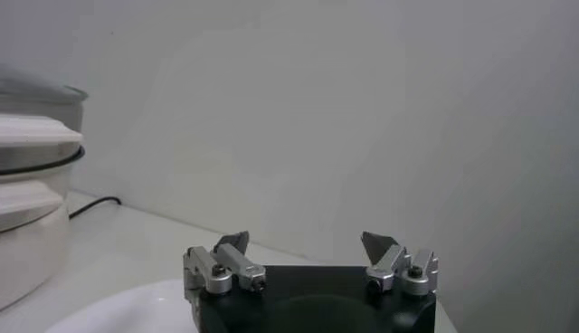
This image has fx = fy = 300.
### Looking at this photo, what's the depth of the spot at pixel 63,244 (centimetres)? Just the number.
35.5

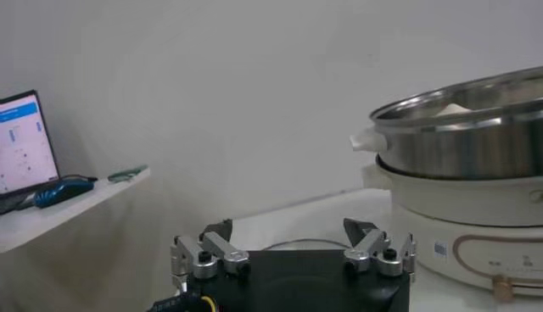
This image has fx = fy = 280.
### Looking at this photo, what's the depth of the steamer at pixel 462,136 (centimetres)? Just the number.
28.6

